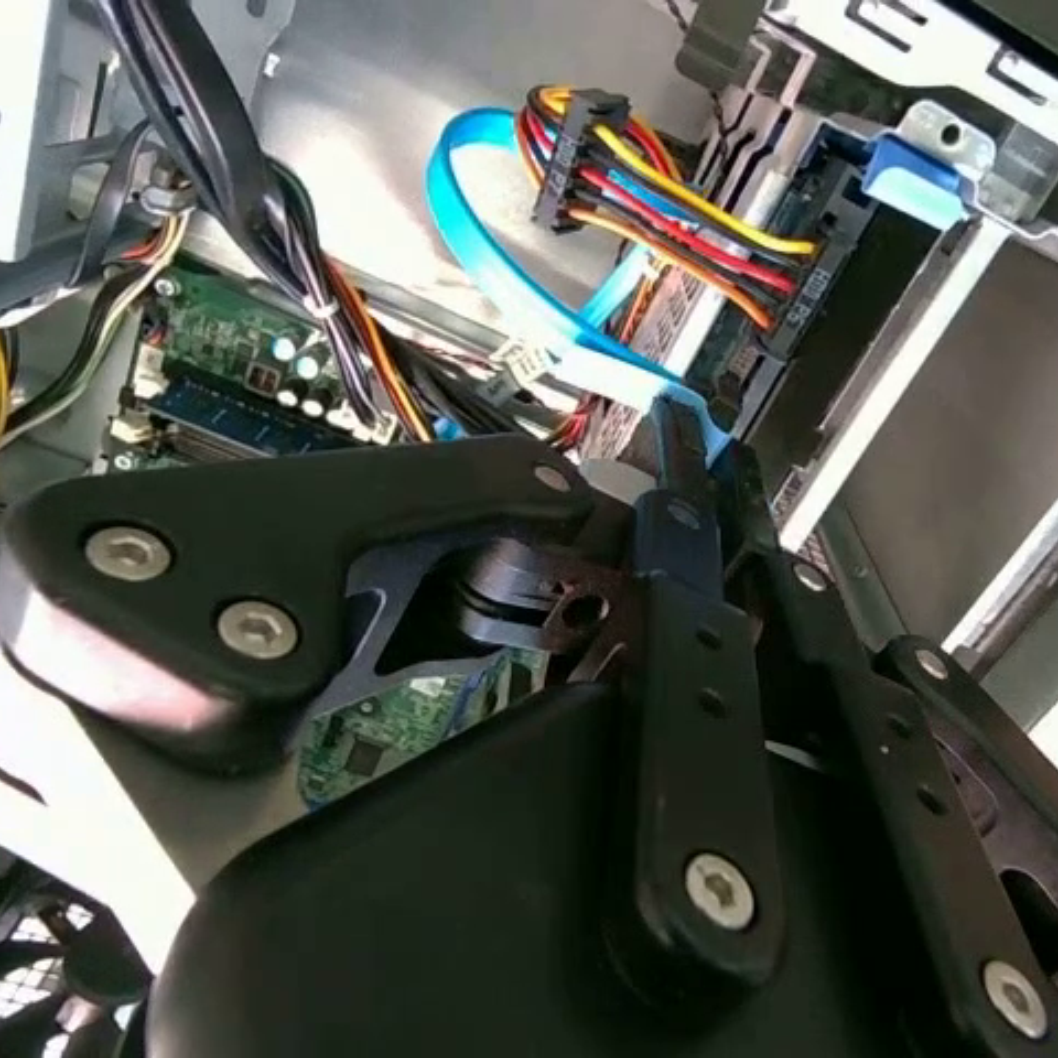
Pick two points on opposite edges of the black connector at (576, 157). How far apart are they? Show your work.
True size ~ 2.5 cm
Opposite edges: (546, 228), (605, 93)
Size in the image = sqrt((605 - 546)**2 + (228 - 93)**2) = 147 px
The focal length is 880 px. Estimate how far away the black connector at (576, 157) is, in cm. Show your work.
Depth = focal length * true size / size in the image = 880 * 2.5 / 147 = 15.0 cm
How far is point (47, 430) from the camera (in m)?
0.332
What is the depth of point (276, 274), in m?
0.240
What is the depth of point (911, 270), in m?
0.165
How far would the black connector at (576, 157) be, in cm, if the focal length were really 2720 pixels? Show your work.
Depth = focal length * true size / size in the image = 2720 * 2.5 / 147 = 46.3 cm
